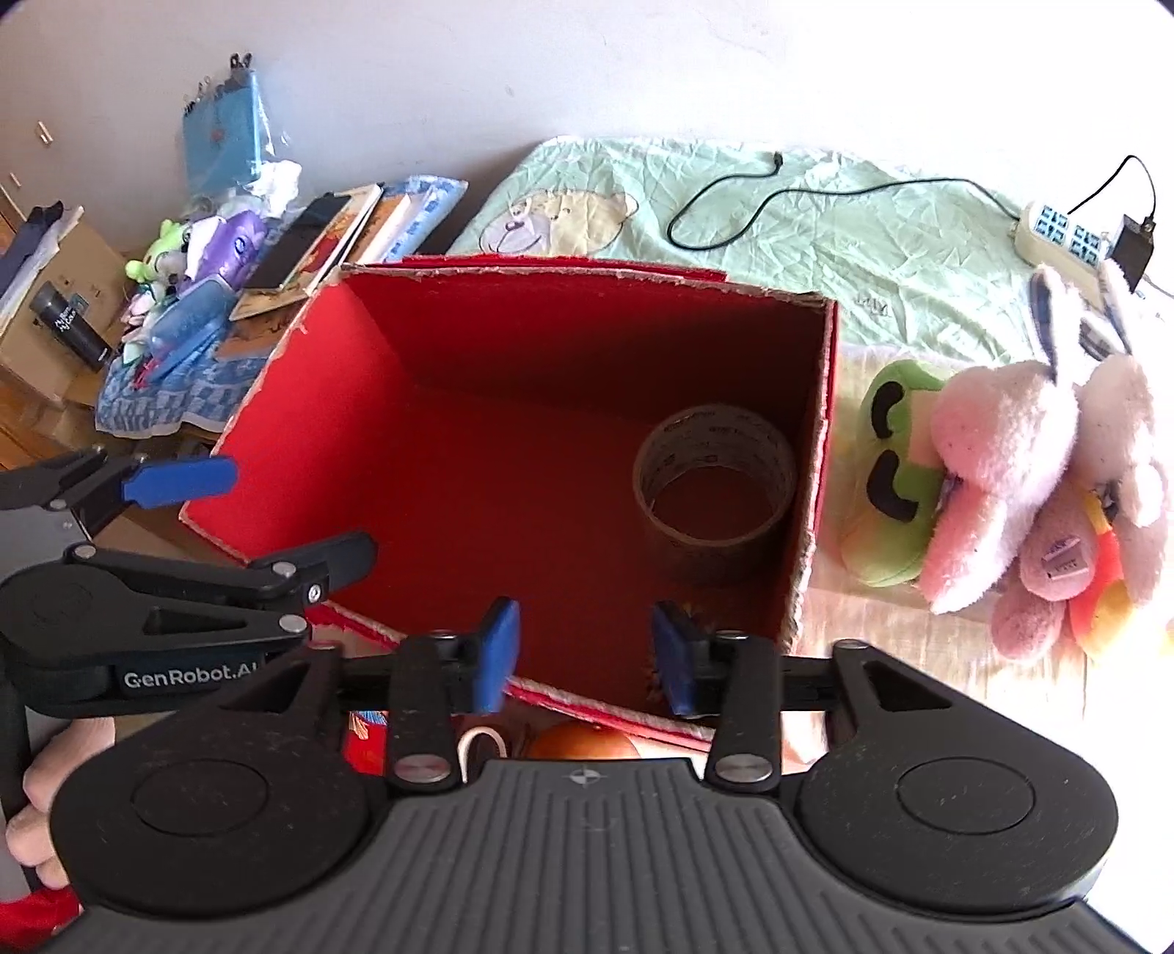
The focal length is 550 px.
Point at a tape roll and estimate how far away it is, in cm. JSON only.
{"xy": [711, 435], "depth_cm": 30.3}
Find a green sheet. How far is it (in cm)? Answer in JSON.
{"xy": [923, 269], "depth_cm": 38.7}
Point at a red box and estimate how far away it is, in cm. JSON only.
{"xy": [467, 412], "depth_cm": 39.4}
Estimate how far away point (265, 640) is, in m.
0.103
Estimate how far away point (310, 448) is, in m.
0.319
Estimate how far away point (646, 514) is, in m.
0.260
